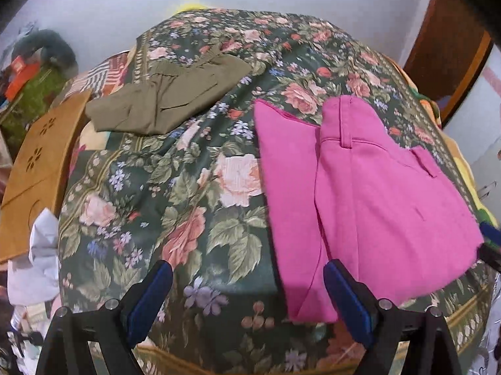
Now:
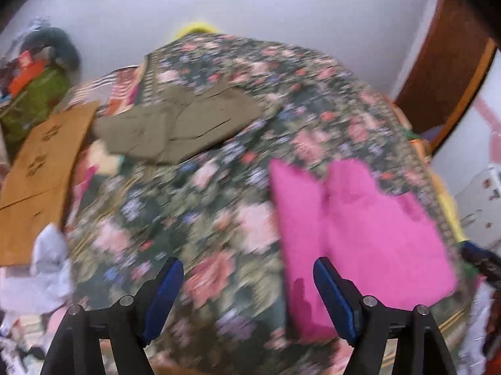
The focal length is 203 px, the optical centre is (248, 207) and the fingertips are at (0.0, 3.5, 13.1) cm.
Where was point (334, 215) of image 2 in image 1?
[332, 162]
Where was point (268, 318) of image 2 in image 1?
[246, 288]
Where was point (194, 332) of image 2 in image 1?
[168, 306]
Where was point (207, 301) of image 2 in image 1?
[177, 267]
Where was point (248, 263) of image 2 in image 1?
[224, 220]
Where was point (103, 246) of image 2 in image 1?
[88, 220]
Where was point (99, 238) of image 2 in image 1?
[84, 213]
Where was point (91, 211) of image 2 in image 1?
[77, 188]
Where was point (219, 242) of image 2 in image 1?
[195, 202]
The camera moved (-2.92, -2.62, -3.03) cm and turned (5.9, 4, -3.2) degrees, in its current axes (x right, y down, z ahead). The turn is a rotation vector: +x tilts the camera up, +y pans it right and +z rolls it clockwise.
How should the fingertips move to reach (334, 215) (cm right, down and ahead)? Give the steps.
In image 1: (332, 162)
Lens distortion: too large to triangulate
Depth by eye ≈ 19.2 cm
Right of the camera ≈ 8.7 cm
Down from the camera ≈ 0.8 cm
From the fingertips = (right, down, depth) - fingertips = (8.7, 0.8, 19.2) - (0.0, 3.5, 13.1) = (8.7, -2.7, 6.1) cm
Between the fingers? no
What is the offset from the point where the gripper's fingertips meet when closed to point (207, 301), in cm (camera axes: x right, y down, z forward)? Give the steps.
In image 1: (177, 267)
Lens distortion: small
Corrected for the turn = (177, 267) rotated by (-5.9, -4, 3.2) degrees = (154, 288)
Disparity in x = 154 - 207 = -53 px
Pixels from centre = 154 - 248 = -94 px
Depth = (focal length × move right - pixels from centre × move ahead) / disparity = (203 × (-2.92) - (-94) × (-3.03)) / (-53) = (-592.76 - 284.82) / (-53) = -877.58 / (-53) = 16.6 cm
Right of the camera ≈ -3.6 cm
Down from the camera ≈ 8.5 cm
From the fingertips = (right, down, depth) - fingertips = (-3.6, 8.5, 16.6) - (0.0, 3.5, 13.1) = (-3.6, 5.0, 3.5) cm
Between the fingers? no
